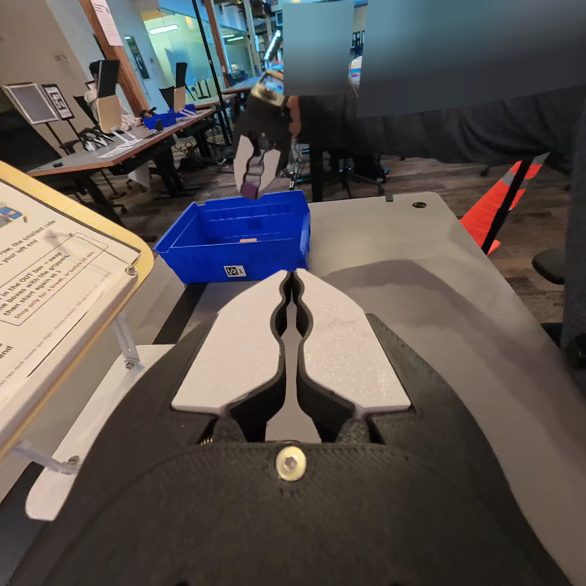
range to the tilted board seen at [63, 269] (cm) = 26.0
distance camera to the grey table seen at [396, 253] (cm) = 52.1
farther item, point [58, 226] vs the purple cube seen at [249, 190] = purple cube seen at [249, 190]
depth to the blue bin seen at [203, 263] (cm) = 49.3
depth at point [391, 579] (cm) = 3.6
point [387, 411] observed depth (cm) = 6.2
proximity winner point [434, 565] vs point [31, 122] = point [434, 565]
